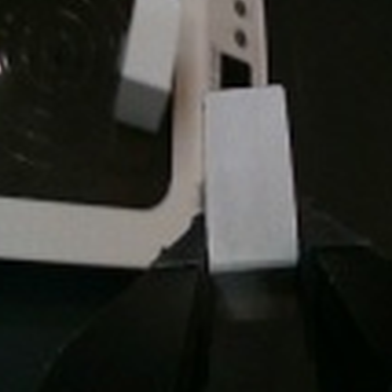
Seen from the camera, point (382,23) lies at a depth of 351 mm.
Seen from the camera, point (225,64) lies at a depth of 290 mm.
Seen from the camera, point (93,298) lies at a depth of 278 mm.
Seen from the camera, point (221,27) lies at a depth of 294 mm.
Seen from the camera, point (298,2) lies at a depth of 340 mm.
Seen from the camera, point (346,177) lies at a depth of 322 mm.
